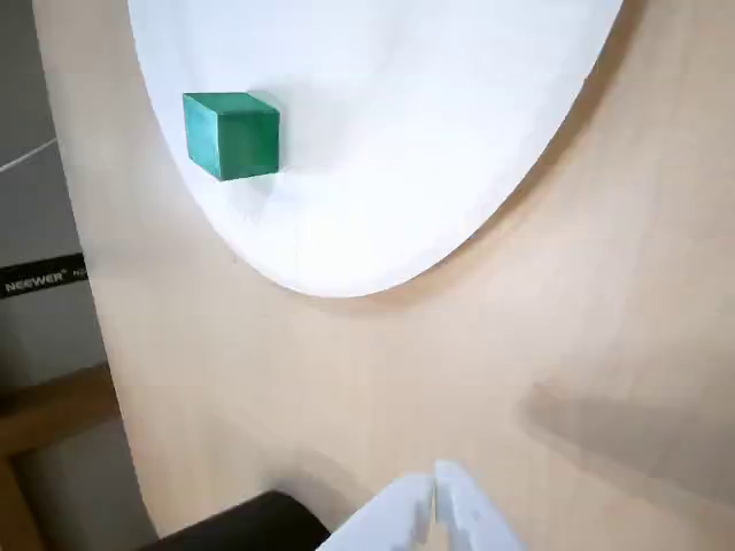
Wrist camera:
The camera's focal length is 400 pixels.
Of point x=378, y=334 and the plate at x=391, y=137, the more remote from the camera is point x=378, y=334.
